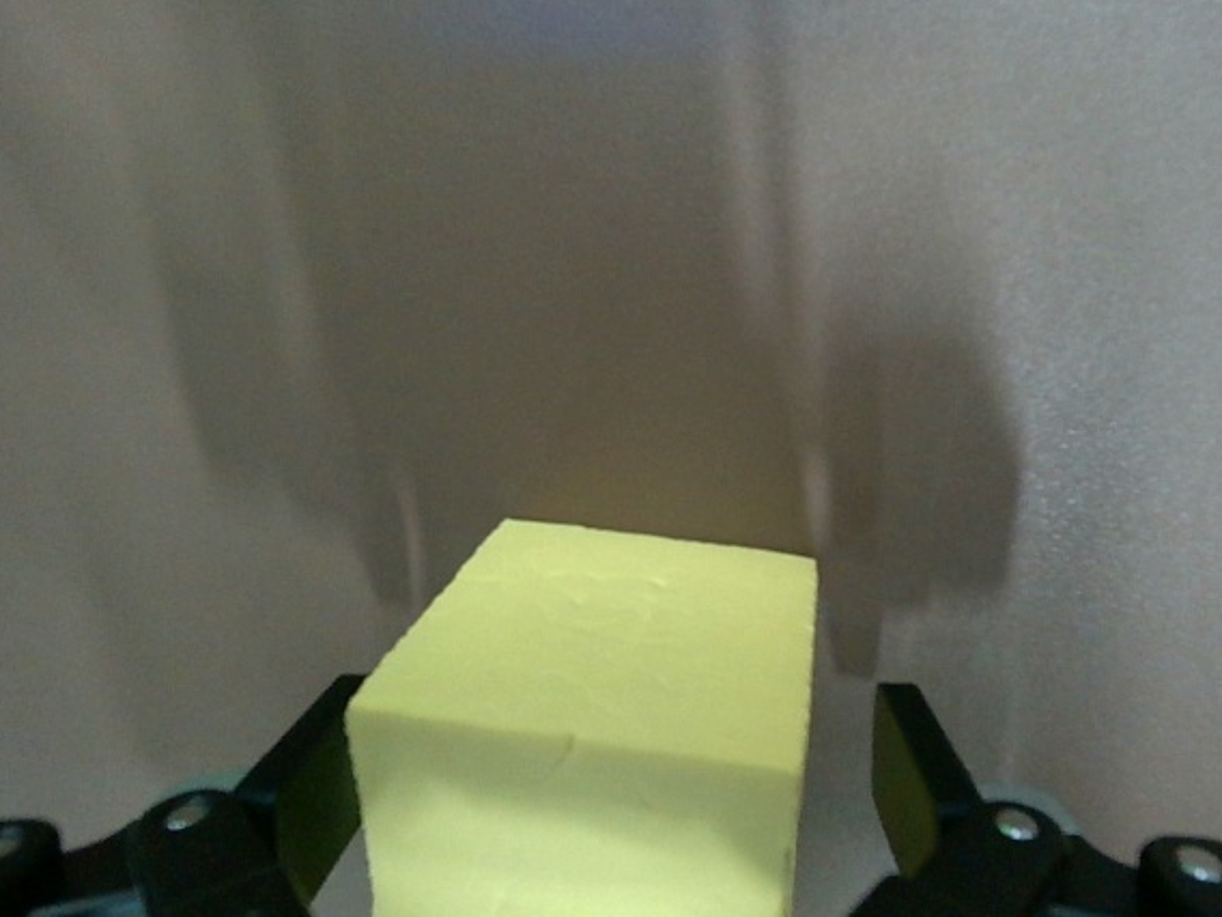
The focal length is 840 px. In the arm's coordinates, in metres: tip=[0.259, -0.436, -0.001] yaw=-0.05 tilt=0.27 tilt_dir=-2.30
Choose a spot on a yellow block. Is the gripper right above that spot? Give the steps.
Yellow block: at (577, 743)
Where the gripper would land: (638, 700)
Offset right in the picture ≈ 0.005 m (measured in the arm's xy plane; from this camera angle, the point appears left of the landing spot)
Offset up in the picture ≈ 0.035 m (measured in the arm's xy plane; from this camera angle, the point appears below the landing spot)
Picture right, in the arm's axes = (cos(yaw), sin(yaw)) = (cos(-0.05), sin(-0.05)) = (0.999, -0.050)
Picture up, in the arm's axes = (-sin(yaw), cos(yaw)) = (0.050, 0.999)
Move = offset right * picture right + offset up * picture up = 0.005 * (0.999, -0.050) + 0.035 * (0.050, 0.999) = (0.007, 0.035) m
New position = tip + move = (0.259, -0.436) + (0.007, 0.035) = (0.266, -0.401) m
Length of the move = sqrt(0.007^2 + 0.035^2) = 0.036 m
Lined up (within 0.02 m)? 0.036 >= 0.02, so no
